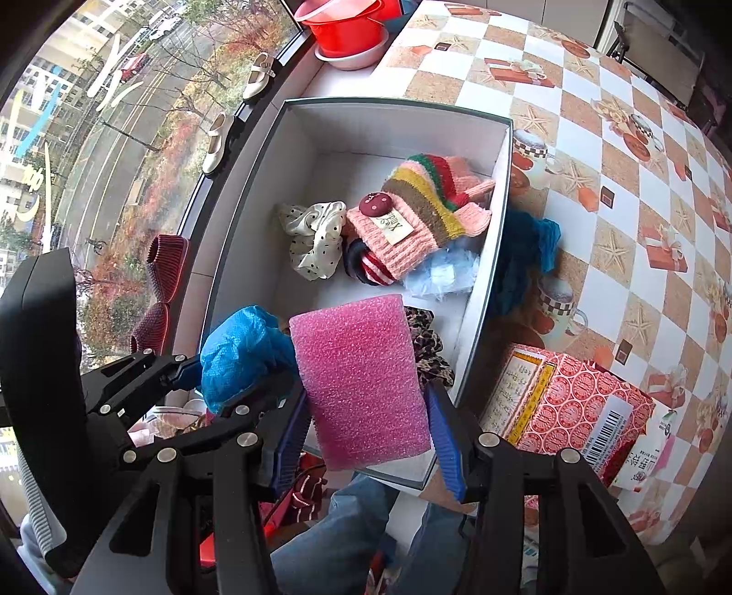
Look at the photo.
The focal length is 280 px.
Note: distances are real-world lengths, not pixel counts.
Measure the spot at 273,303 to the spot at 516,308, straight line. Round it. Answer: 25 cm.
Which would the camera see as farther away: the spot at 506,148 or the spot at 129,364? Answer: The spot at 506,148.
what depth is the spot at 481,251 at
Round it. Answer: 22 cm.
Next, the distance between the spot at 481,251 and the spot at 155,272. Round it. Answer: 94 cm.
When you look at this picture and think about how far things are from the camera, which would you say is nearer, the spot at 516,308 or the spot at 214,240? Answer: The spot at 516,308.
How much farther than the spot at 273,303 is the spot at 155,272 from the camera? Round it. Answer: 42 cm.
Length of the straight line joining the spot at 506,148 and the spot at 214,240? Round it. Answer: 102 cm.
